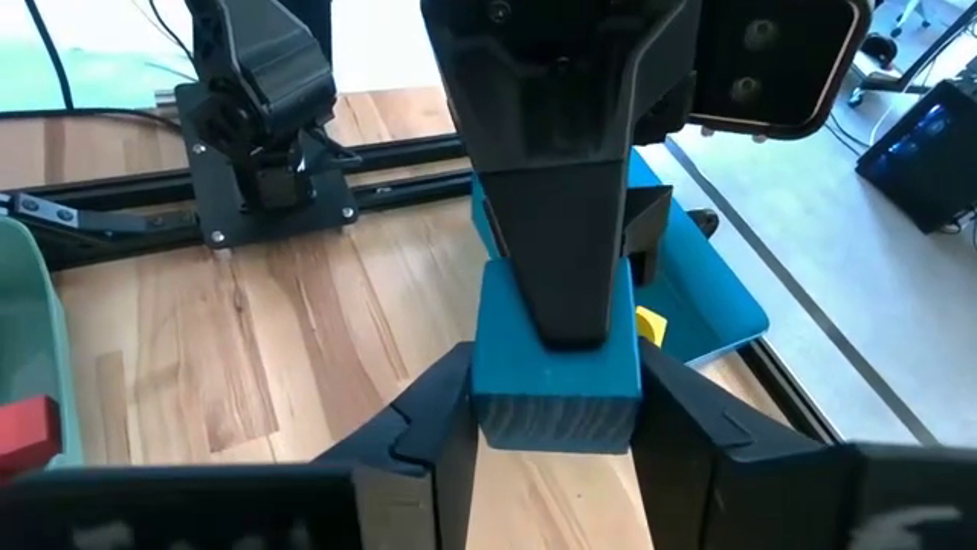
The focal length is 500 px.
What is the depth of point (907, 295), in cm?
197.9
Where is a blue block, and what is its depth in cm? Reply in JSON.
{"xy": [557, 397], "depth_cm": 8.3}
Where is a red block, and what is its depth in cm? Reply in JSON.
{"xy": [28, 417], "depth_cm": 29.0}
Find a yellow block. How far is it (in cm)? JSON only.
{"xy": [652, 323], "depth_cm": 44.2}
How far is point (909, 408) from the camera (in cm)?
163.7
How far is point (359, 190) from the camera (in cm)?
47.9
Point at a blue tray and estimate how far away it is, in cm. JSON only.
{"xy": [696, 295], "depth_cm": 49.0}
